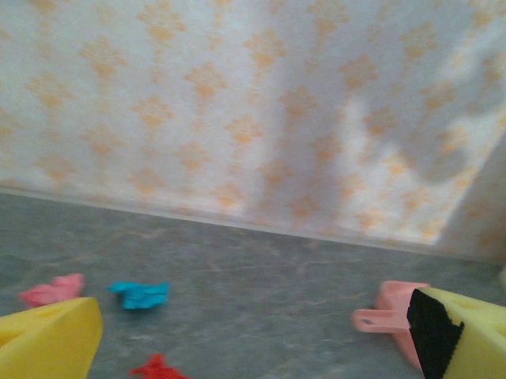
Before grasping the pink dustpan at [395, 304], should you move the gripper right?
yes
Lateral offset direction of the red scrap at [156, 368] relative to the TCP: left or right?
left
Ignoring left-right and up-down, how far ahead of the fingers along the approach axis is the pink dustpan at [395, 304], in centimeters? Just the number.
25.9
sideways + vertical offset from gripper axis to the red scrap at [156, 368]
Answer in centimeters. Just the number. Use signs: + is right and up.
(-9.4, -21.7)
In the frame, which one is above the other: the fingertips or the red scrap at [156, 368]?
the fingertips
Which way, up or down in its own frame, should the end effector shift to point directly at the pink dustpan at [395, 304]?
down
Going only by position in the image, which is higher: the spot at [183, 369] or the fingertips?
the fingertips
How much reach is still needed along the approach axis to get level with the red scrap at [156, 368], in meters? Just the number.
0.126
